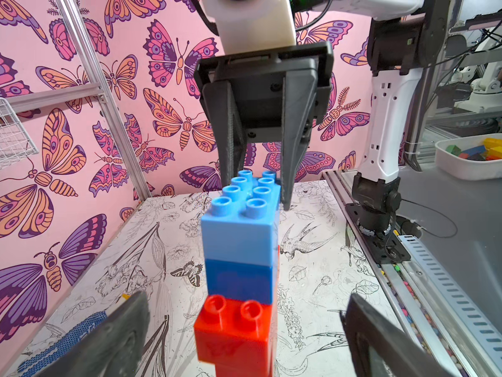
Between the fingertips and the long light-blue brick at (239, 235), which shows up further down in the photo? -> The fingertips
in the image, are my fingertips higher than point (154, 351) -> Yes
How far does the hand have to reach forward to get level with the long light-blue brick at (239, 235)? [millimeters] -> About 5 mm
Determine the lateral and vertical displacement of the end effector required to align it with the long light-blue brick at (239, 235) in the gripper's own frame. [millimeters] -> 3 mm left; 32 mm up
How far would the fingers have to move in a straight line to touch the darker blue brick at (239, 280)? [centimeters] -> About 1.3 cm
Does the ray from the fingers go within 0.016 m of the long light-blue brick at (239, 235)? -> No
